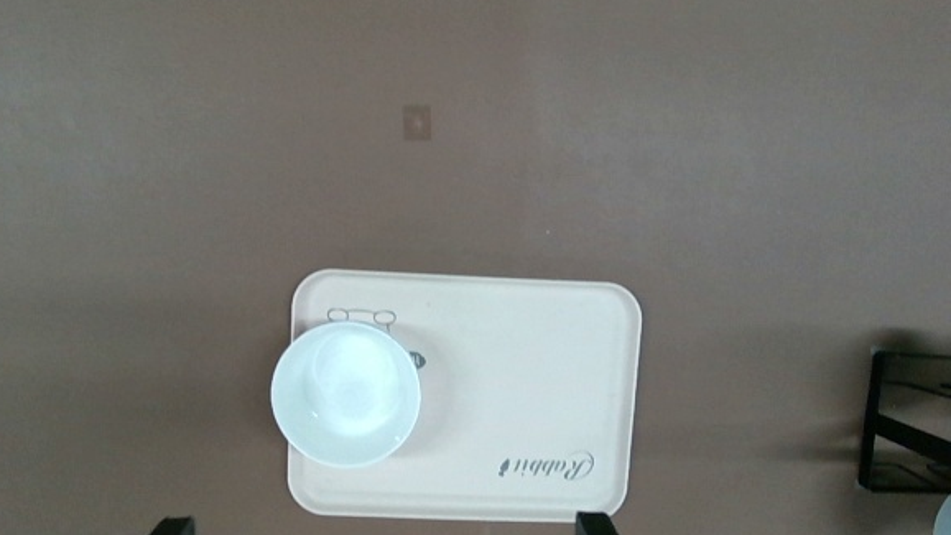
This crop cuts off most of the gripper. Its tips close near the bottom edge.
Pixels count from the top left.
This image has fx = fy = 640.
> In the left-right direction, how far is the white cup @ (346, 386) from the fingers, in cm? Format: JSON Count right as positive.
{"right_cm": -6.2}
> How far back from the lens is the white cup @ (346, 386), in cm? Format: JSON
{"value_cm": 54.8}
